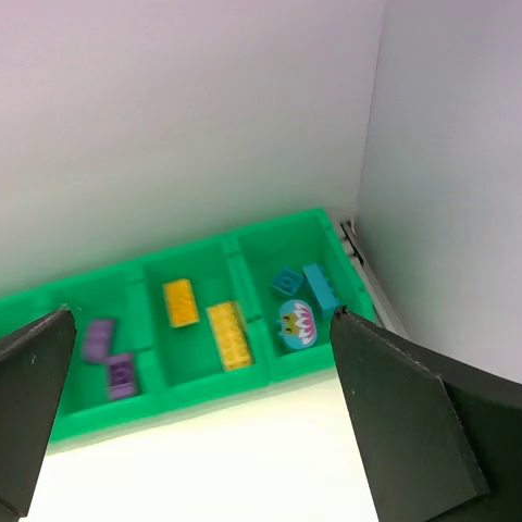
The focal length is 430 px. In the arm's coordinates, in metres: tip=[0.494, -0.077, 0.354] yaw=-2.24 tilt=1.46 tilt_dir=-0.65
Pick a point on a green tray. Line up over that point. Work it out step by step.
Green tray: at (233, 265)
Spot straight below the gripper: (266, 474)
Gap right in the picture ≈ -0.017 m
Gap up in the picture ≈ 0.205 m
Picture right, in the arm's axes = (cos(yaw), sin(yaw)) = (cos(-2.24), sin(-2.24)) = (-0.620, -0.784)
Picture up, in the arm's axes = (-sin(yaw), cos(yaw)) = (0.784, -0.620)
Move = gap right × picture right + gap up × picture up = -0.017 × (-0.620, -0.784) + 0.205 × (0.784, -0.620) = (0.171, -0.114) m
Target = tip + move = (0.494, -0.077) + (0.171, -0.114) = (0.665, -0.191) m
Distance to move = √(0.171² + (-0.114)²) = 0.206 m
Lined up before moving (within 0.02 m)? 0.206 ≥ 0.02, so no
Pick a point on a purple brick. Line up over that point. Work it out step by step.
Purple brick: at (100, 328)
Spot straight below the gripper: (266, 474)
Gap right in the picture ≈ -0.196 m
Gap up in the picture ≈ 0.170 m
Picture right, in the arm's axes = (cos(yaw), sin(yaw)) = (cos(-2.24), sin(-2.24)) = (-0.620, -0.784)
Picture up, in the arm's axes = (-sin(yaw), cos(yaw)) = (0.784, -0.620)
Move = gap right × picture right + gap up × picture up = -0.196 × (-0.620, -0.784) + 0.170 × (0.784, -0.620) = (0.255, 0.048) m
Target = tip + move = (0.494, -0.077) + (0.255, 0.048) = (0.749, -0.029) m
Distance to move = √(0.255² + 0.048²) = 0.259 m
Lined up before moving (within 0.02 m)? 0.259 ≥ 0.02, so no
